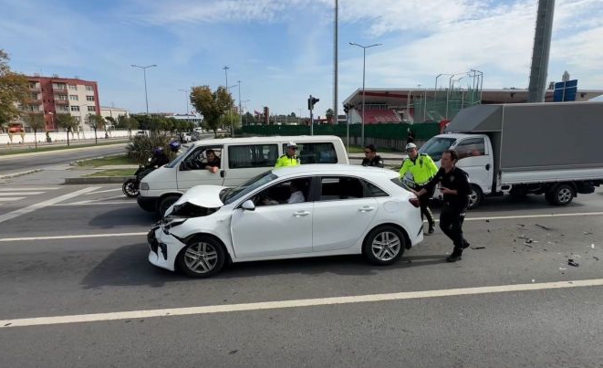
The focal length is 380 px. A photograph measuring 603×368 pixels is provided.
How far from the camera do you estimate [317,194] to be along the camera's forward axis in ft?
17.0

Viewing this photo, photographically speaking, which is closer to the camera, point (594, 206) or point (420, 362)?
point (420, 362)

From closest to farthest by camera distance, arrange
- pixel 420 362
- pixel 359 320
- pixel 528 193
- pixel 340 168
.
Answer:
pixel 420 362 → pixel 359 320 → pixel 340 168 → pixel 528 193

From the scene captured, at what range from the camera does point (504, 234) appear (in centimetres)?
698

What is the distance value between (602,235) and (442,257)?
3.42 meters

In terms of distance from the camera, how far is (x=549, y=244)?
6.32 meters

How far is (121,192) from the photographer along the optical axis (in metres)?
12.6

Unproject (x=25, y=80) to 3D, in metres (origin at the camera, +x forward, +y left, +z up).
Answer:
(35.00, 25.91, 9.67)

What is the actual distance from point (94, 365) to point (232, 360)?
1148 millimetres

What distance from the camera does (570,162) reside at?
9.04m

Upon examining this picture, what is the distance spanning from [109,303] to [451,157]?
485cm

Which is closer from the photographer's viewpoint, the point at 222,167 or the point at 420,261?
the point at 420,261

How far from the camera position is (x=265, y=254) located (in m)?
5.05

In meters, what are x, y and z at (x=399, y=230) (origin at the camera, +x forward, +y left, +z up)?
(5.35, -1.38, -0.66)

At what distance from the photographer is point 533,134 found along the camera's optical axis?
8794 mm

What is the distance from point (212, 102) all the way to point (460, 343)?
42802mm

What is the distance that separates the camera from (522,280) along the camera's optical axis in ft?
15.8

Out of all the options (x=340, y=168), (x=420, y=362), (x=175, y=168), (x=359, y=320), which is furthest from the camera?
(x=175, y=168)

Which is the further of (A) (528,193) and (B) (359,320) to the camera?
(A) (528,193)

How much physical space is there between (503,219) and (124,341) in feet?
24.7

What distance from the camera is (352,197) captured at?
17.3 ft

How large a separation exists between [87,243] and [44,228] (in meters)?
1.94

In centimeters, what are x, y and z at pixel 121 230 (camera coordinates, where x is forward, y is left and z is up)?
(752, 360, -93)
